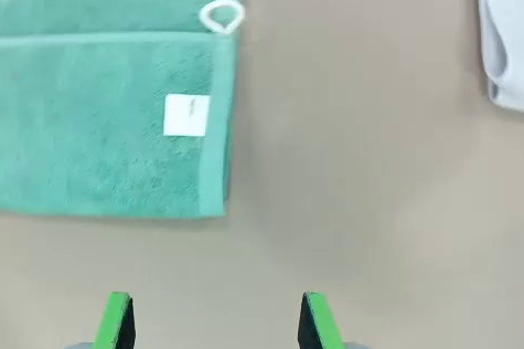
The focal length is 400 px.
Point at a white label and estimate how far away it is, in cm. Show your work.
Pixel: (186, 110)
Edges: (165, 114), (207, 116)
Size in the image = sqrt((207 - 165)^2 + (116 - 114)^2) = 42 px
Real size: about 3.3 cm
Depth = focal length * real size / size in the image = 400 * 3.3 / 42 = 31.4 cm
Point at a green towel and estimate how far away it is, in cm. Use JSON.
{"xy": [30, 95], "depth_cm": 31.3}
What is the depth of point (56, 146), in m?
0.321
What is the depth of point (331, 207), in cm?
32.5
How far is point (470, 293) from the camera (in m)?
0.338
